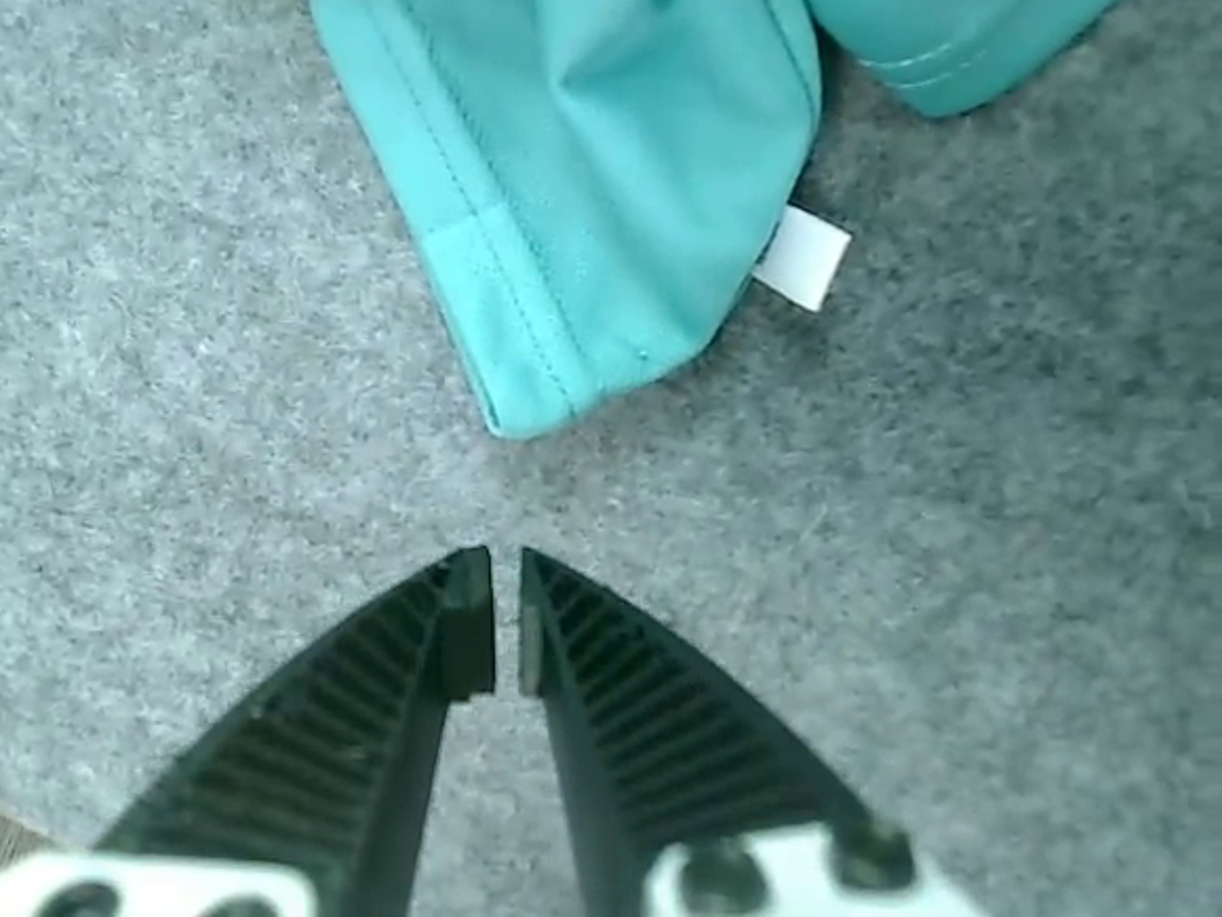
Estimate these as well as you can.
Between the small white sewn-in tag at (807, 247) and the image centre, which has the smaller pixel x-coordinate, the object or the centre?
the centre
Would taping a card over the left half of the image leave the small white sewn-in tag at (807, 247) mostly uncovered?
yes
